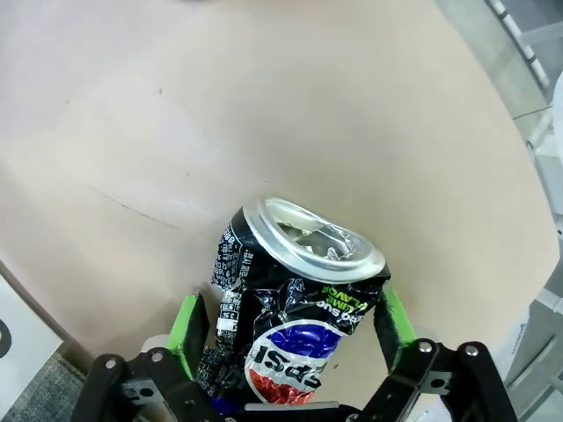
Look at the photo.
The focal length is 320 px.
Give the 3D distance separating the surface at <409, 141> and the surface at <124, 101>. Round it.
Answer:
Around 14 centimetres, point to point.
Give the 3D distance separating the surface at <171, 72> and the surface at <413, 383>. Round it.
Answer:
Around 15 centimetres, point to point.
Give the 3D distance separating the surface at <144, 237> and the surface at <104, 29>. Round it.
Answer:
Around 11 centimetres, point to point.
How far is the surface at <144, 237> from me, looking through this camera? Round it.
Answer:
15 centimetres from the camera.
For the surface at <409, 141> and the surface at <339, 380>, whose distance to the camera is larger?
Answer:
The surface at <339, 380> is deeper.
